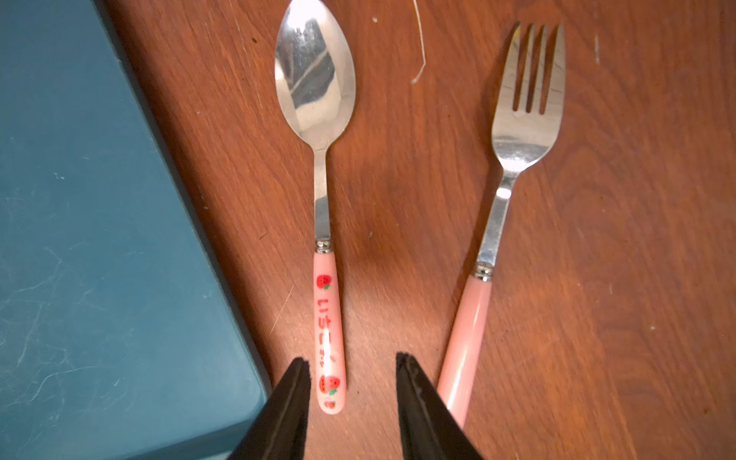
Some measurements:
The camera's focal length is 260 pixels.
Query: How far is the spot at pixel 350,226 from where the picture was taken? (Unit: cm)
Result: 12.5
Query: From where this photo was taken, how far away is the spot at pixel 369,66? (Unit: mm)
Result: 114
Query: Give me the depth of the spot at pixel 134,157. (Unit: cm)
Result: 13.1
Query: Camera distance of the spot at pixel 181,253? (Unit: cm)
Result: 13.5
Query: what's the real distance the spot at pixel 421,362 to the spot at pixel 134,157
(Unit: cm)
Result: 17.5
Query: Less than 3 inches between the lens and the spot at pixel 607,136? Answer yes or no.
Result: no
